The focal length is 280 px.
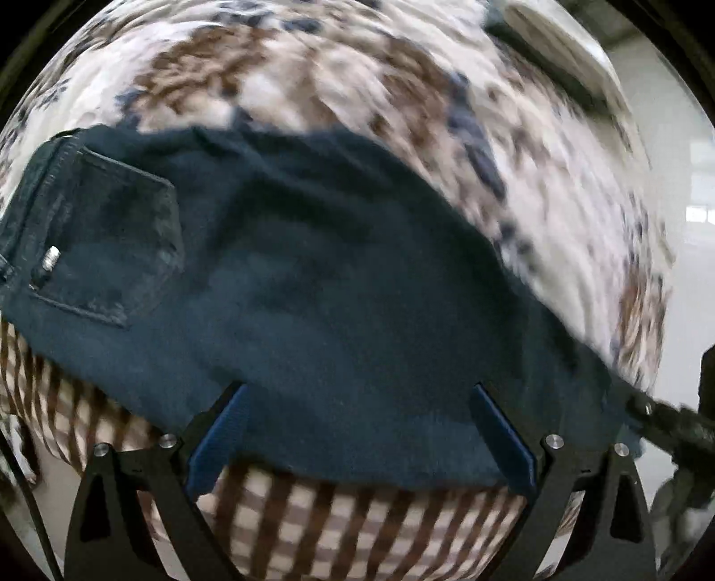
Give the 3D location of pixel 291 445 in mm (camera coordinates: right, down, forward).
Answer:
(-40, 83, 142)

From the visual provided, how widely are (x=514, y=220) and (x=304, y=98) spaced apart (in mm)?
210

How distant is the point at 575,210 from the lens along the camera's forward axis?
9.24 inches

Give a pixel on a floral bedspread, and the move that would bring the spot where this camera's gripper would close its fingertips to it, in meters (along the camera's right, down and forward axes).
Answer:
(312, 76), offset (-0.040, -0.230, 0.042)

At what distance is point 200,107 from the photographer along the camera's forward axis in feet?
0.505

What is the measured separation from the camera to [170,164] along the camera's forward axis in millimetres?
132

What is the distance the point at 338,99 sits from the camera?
0.178 meters

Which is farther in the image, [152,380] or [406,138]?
[406,138]

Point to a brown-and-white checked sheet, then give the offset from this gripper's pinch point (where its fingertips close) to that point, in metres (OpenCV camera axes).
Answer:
(312,528), offset (-0.033, 0.126, 0.016)

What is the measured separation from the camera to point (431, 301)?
17.3 cm

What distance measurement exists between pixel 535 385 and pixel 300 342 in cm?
19.4

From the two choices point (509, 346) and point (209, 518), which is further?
point (509, 346)

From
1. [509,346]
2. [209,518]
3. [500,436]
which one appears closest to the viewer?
[500,436]

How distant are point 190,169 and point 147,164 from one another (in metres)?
0.036

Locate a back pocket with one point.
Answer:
(111,250)

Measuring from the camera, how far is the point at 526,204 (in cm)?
21.8

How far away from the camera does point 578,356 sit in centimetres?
21.0

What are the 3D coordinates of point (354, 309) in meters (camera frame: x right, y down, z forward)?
(-0.003, 0.003, 0.161)

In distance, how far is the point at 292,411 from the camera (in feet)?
0.476

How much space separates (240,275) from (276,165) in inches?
2.88
